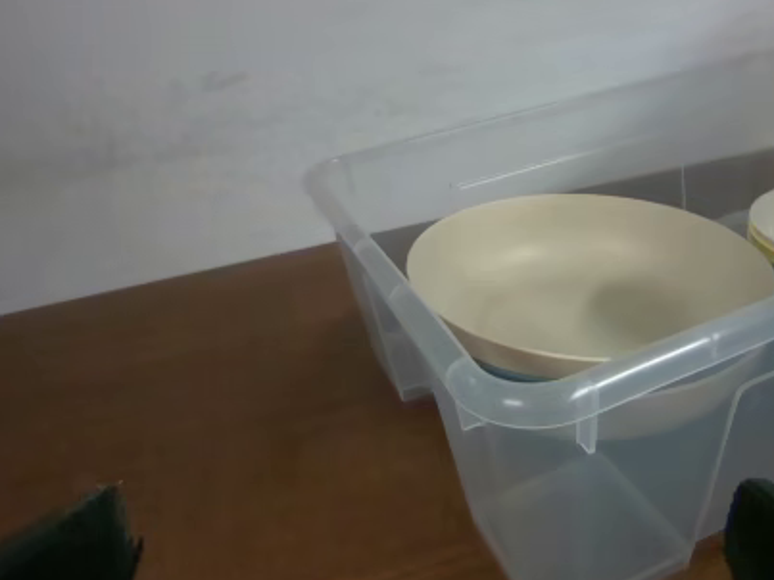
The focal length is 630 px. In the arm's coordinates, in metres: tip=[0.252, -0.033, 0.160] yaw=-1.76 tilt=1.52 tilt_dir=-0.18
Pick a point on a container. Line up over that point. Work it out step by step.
Container: at (594, 506)
Where the gripper would land: below the picture
Gap right in the picture ≈ 0.041 m
Gap up in the picture ≈ 0.084 m
Picture right, in the arm's axes = (cos(yaw), sin(yaw)) = (cos(-1.76), sin(-1.76)) = (-0.188, -0.982)
Picture up, in the arm's axes = (-sin(yaw), cos(yaw)) = (0.982, -0.188)
Move = gap right * picture right + gap up * picture up = 0.041 * (-0.188, -0.982) + 0.084 * (0.982, -0.188) = (0.075, -0.056) m
Goal = tip + move = (0.252, -0.033) + (0.075, -0.056) = (0.327, -0.089) m
Distance to move = sqrt(0.075^2 + (-0.056)^2) = 0.094 m
Lined up to begin with (within 0.02 m)? 0.094 >= 0.02, so no
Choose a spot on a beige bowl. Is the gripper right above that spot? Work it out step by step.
Beige bowl: at (563, 277)
Where the gripper would land: below the picture
Gap right in the picture ≈ 0.067 m
Gap up in the picture ≈ 0.312 m
Picture right, in the arm's axes = (cos(yaw), sin(yaw)) = (cos(-1.76), sin(-1.76)) = (-0.188, -0.982)
Picture up, in the arm's axes = (-sin(yaw), cos(yaw)) = (0.982, -0.188)
Move = gap right * picture right + gap up * picture up = 0.067 * (-0.188, -0.982) + 0.312 * (0.982, -0.188) = (0.294, -0.124) m
Goal = tip + move = (0.252, -0.033) + (0.294, -0.124) = (0.546, -0.157) m
Distance to move = sqrt(0.294^2 + (-0.124)^2) = 0.319 m
Lined up (within 0.02 m)? 0.319 >= 0.02, so no
